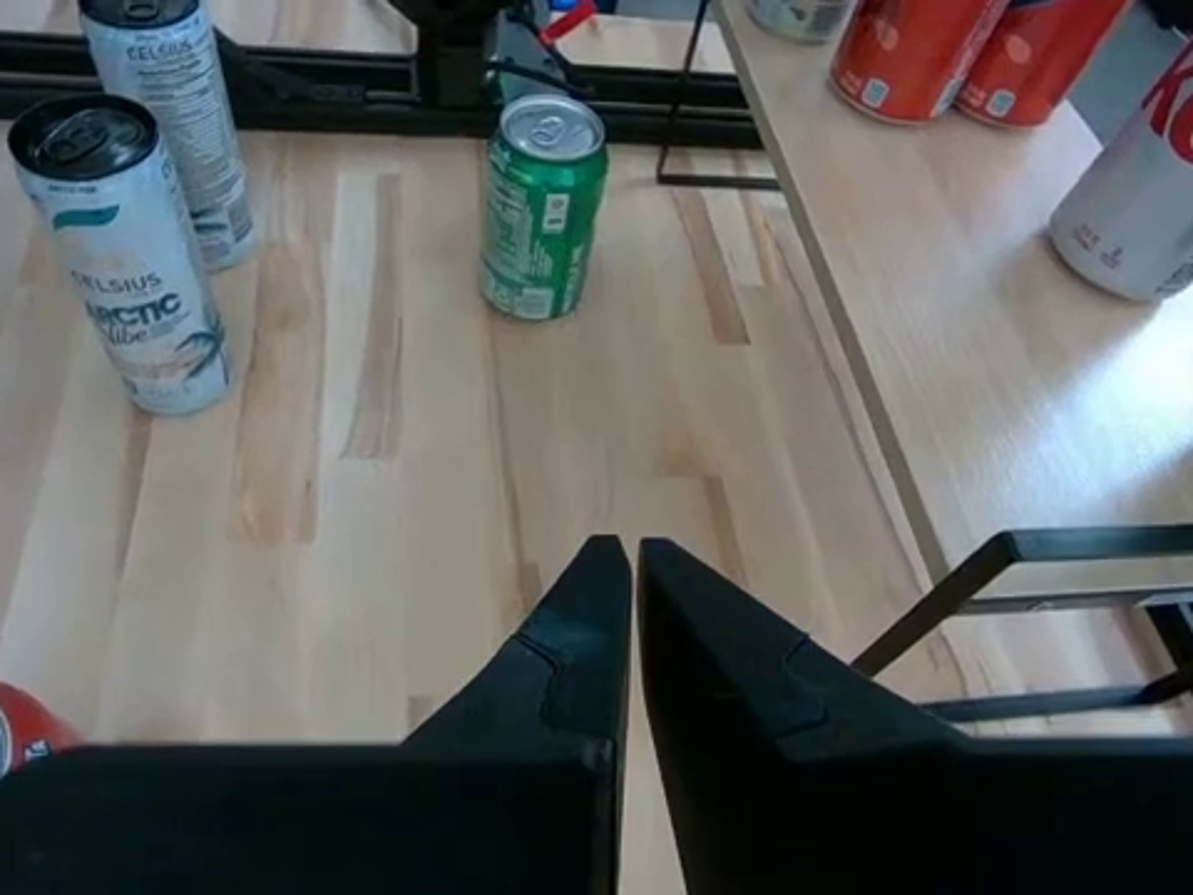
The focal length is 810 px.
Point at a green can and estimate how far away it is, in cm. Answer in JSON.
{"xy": [545, 147], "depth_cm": 40.9}
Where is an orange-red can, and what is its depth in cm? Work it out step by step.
Pixel: (915, 38)
Edge pixels: (836, 60), (973, 60)
Size in the image = 973 - 836 = 137 px
Physical size ≈ 6.5 cm
Depth = focal length × physical size / size in the image = 810 × 6.5 / 137 = 38.4 cm
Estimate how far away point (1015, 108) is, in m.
0.42
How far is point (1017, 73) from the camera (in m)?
0.40
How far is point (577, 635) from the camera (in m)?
0.07
